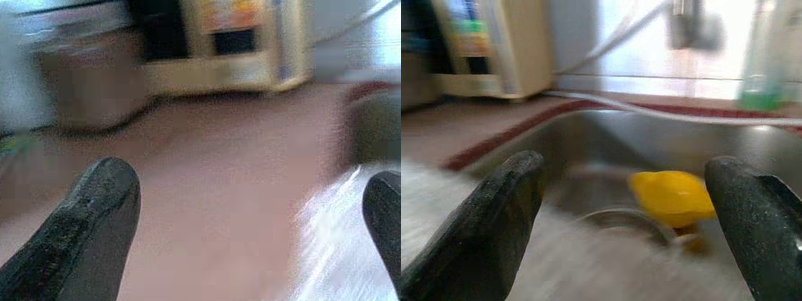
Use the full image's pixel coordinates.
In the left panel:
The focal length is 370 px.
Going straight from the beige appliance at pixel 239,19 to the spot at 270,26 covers 3.8 centimetres.
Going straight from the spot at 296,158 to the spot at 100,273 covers 26.6 centimetres.
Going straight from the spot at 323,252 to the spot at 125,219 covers 10.7 centimetres.
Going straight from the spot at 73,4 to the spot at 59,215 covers 40.3 centimetres.
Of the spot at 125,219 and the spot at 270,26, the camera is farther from the spot at 270,26.
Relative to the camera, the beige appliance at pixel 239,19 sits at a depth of 42.6 centimetres.
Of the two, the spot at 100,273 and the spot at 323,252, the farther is the spot at 323,252.
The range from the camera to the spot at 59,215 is 7.3 centimetres.
